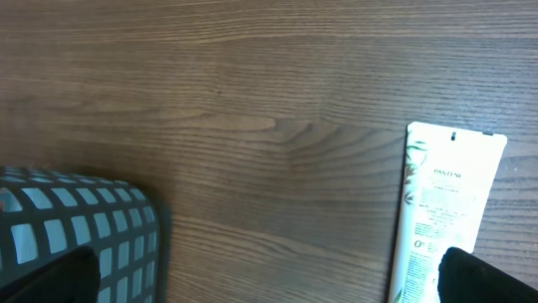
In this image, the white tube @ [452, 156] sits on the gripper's right.
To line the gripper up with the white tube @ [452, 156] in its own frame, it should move 16 cm to the right and 5 cm down.
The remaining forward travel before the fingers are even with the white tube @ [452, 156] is 18 cm.
